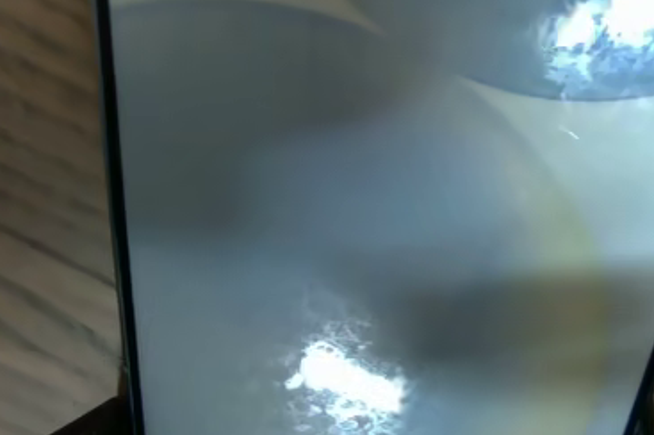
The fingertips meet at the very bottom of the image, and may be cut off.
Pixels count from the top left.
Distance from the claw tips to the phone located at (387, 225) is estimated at 0.038 m.
